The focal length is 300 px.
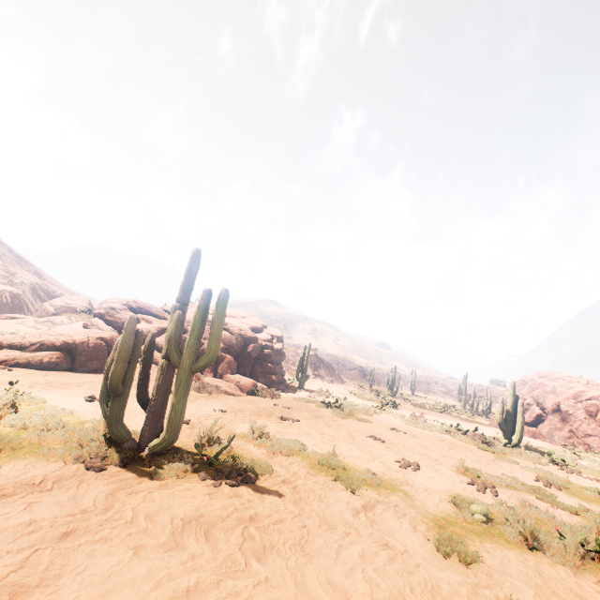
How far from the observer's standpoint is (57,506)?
3.34 meters

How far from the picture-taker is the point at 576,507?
22.1 ft

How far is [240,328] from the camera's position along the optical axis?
60.0ft

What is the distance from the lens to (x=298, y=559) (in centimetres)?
320

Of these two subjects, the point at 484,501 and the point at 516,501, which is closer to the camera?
the point at 484,501

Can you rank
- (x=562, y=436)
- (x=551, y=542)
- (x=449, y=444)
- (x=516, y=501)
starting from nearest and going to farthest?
(x=551, y=542) < (x=516, y=501) < (x=449, y=444) < (x=562, y=436)

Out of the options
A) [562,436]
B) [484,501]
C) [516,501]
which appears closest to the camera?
[484,501]

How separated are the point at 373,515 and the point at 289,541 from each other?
1.69 m

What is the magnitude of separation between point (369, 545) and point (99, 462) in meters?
3.89

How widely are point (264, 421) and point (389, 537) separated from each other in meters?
5.71

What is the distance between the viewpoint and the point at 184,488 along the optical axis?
426 cm

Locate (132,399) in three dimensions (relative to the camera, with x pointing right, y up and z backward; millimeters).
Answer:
(-4863, -2902, -8719)

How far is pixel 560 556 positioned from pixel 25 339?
607 inches

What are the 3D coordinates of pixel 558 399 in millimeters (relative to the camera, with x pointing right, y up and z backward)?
(17313, -6693, -20109)

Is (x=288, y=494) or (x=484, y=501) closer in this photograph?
(x=288, y=494)

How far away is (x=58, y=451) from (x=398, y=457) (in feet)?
25.2

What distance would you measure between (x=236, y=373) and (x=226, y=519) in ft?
44.7

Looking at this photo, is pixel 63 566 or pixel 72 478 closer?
pixel 63 566

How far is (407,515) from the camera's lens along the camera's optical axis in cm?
485

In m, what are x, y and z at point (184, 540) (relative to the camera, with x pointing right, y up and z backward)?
(-1.23, -2.56, -3.20)

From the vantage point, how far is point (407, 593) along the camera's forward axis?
9.98ft

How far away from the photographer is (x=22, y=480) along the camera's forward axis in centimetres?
369

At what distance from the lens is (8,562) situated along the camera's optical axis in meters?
2.46
